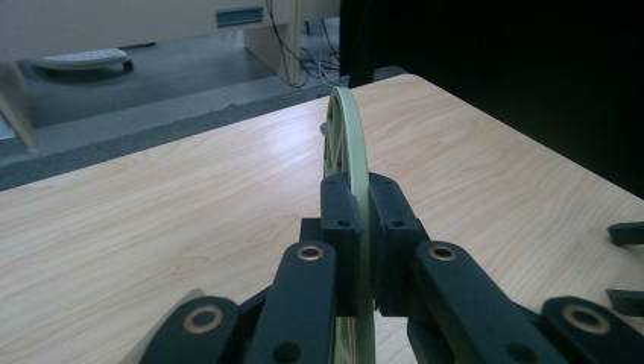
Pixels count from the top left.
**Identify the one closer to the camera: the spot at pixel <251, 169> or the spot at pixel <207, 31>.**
the spot at pixel <251, 169>

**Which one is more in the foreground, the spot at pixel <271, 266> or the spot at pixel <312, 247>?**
the spot at pixel <312, 247>

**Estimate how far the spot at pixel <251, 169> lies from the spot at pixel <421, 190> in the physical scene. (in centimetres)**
20.5 cm

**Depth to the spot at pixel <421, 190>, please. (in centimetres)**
39.5 cm

